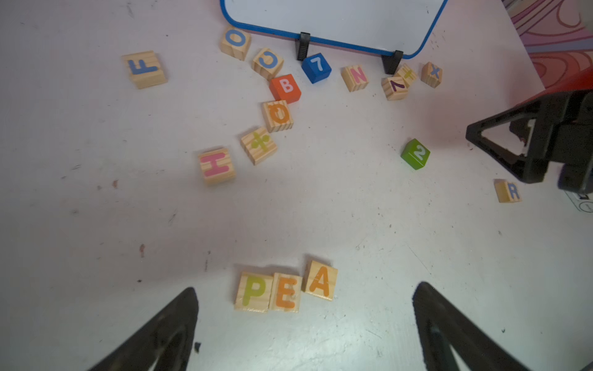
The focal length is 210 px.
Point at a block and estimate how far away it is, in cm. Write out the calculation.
Location: (320, 280)
Opposite edges: (305, 276), (335, 284)
Size in the image = sqrt((335 - 305)**2 + (284 - 276)**2) = 31 px
True size ~ 3.2 cm
Distance = focal length * true size / size in the image = 210 * 3.2 / 31 = 21.7 cm
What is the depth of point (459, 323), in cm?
6.7
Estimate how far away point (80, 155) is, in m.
0.190
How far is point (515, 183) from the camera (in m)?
0.331
